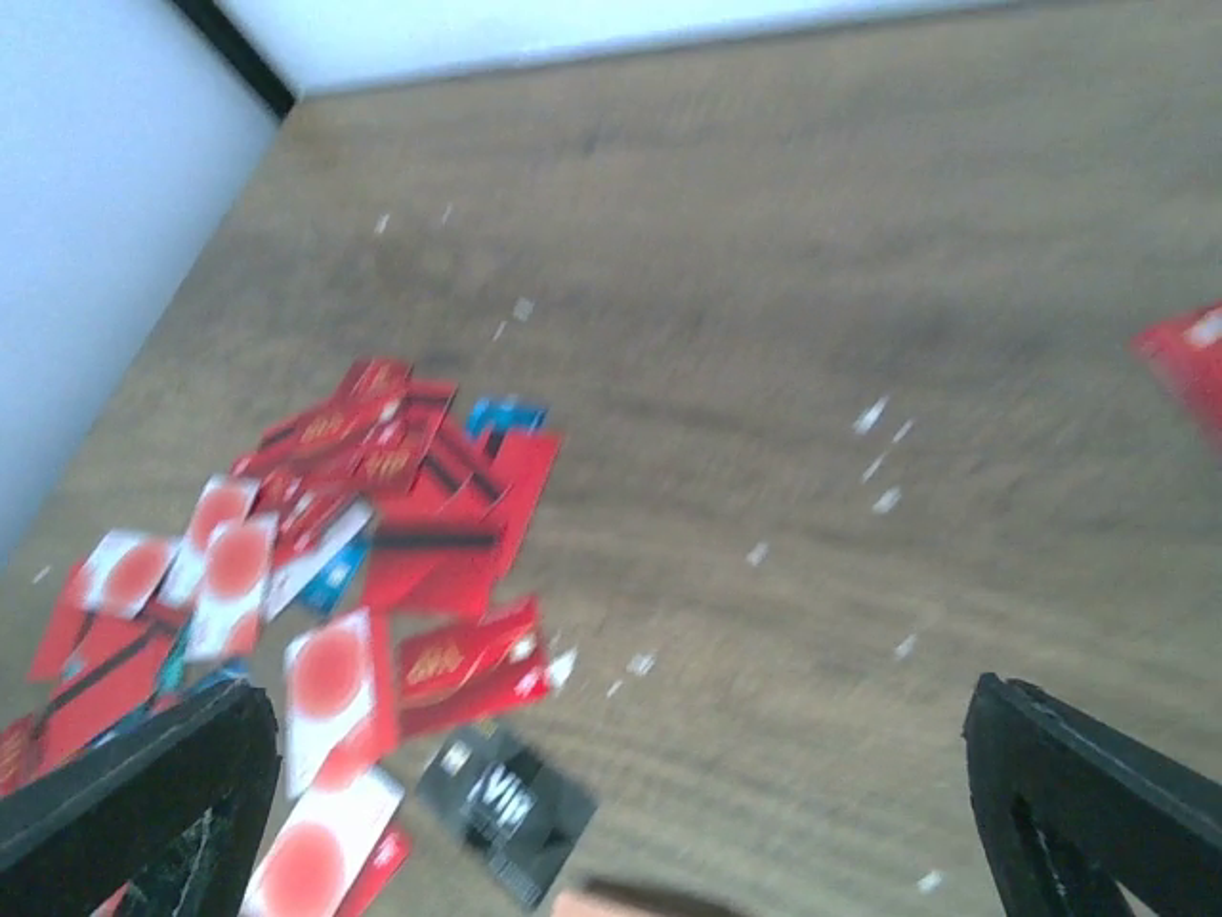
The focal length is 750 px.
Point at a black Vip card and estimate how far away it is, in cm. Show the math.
Position in the image: (499, 797)
Endpoints: (472, 848), (540, 758)
Apparent size = sqrt((540 - 472)^2 + (848 - 758)^2) = 113 px
Physical size ≈ 5.0 cm
Depth = focal length * physical size / apparent size = 750 * 5.0 / 113 = 33.2 cm
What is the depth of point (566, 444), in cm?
42.4
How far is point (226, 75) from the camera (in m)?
0.749
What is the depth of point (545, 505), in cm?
41.0
